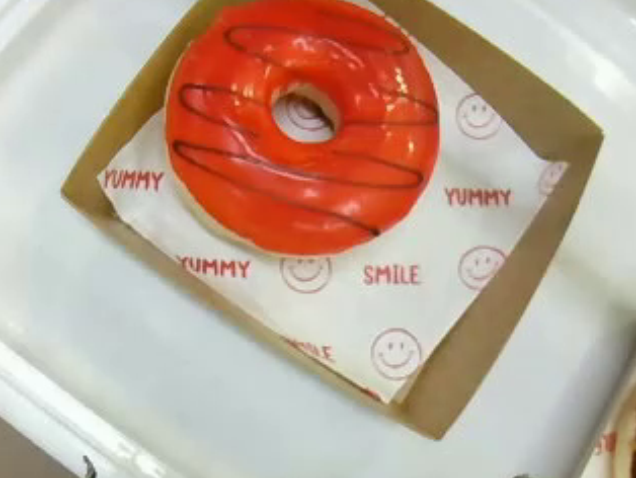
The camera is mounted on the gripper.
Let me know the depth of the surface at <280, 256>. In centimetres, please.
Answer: 25.5 centimetres
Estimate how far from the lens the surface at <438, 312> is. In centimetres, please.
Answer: 26.0 centimetres
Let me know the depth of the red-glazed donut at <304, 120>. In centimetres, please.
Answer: 24.7 centimetres
